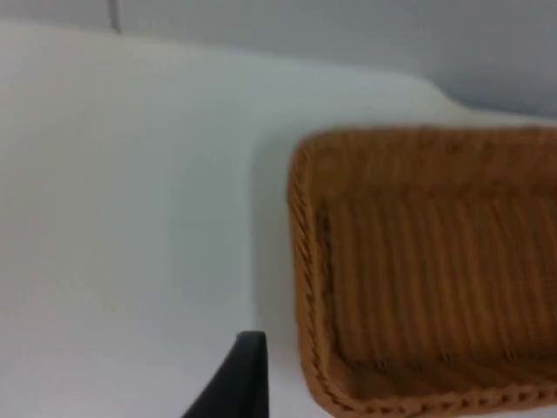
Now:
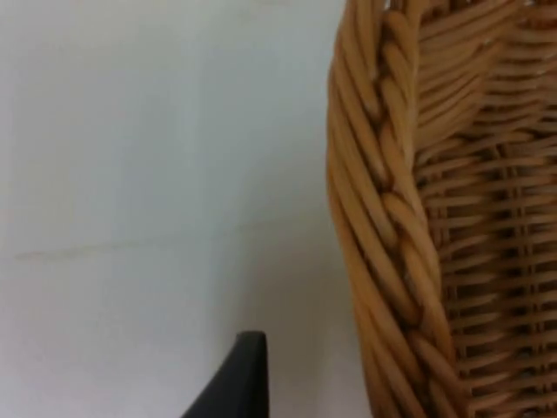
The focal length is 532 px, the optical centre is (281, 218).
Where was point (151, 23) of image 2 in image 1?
[207, 135]
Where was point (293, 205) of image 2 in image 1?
[258, 204]
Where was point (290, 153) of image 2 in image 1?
[258, 185]
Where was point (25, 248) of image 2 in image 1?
[158, 212]
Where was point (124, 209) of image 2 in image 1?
[194, 201]
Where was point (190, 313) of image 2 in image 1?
[216, 239]
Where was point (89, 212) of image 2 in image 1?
[181, 201]
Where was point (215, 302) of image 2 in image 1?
[225, 237]
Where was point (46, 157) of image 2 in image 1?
[166, 181]
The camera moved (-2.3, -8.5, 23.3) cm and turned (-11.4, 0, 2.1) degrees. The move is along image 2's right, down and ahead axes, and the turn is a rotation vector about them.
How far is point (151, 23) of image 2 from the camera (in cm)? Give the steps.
Same point in image 1: (207, 135)
Lens distortion: small
Corrected for the turn = (207, 135) rotated by (11.4, 0, -2.1) degrees = (198, 25)
Disparity in x = 198 - 151 = 47 px
Pixels from centre = 198 - 281 = -83 px
Depth = (focal length · move right - pixels from centre · move ahead) / disparity = (532 · (-2.3) - (-83) · 23.3) / 47 = (-1223.6 - (-1933.9)) / 47 = 710.3 / 47 = 15.1 cm
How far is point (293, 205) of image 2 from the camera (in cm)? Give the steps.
Same point in image 1: (258, 204)
Lens distortion: small
Corrected for the turn = (258, 204) rotated by (11.4, 0, -2.1) degrees = (255, 97)
Disparity in y = 97 - 205 = -108 px
Pixels from centre = 97 - 218 = -121 px
Depth = (focal length · move down - pixels from centre · move ahead) / disparity = (532 · (-8.5) - (-121) · 23.3) / (-108) = (-4522 - (-2819.3)) / (-108) = -1702.7 / (-108) = 15.8 cm
